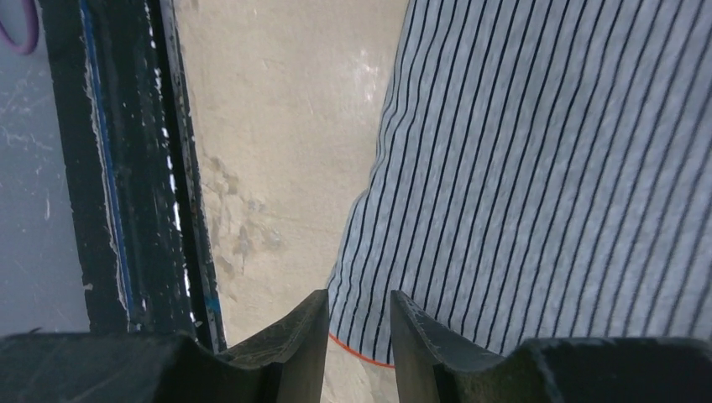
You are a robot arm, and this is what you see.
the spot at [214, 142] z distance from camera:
23 centimetres
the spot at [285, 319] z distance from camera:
10 centimetres
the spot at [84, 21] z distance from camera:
26 centimetres
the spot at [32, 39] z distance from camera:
28 centimetres
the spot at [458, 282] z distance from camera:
16 centimetres
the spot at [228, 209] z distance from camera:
23 centimetres
